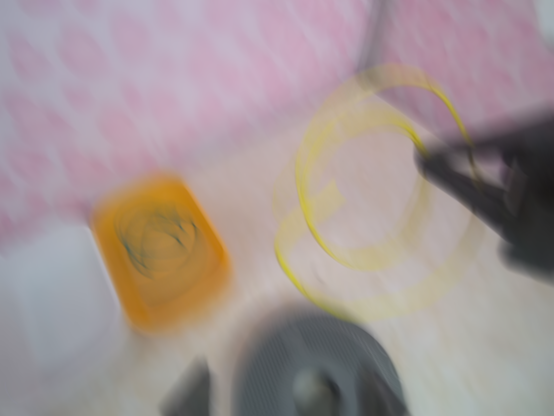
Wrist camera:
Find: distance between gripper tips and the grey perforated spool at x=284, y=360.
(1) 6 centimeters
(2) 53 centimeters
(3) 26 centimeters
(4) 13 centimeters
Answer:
3
